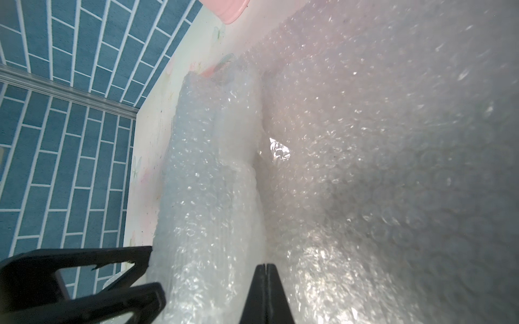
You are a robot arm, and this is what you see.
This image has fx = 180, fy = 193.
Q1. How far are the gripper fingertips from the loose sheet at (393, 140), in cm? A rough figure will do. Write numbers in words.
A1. Ten centimetres

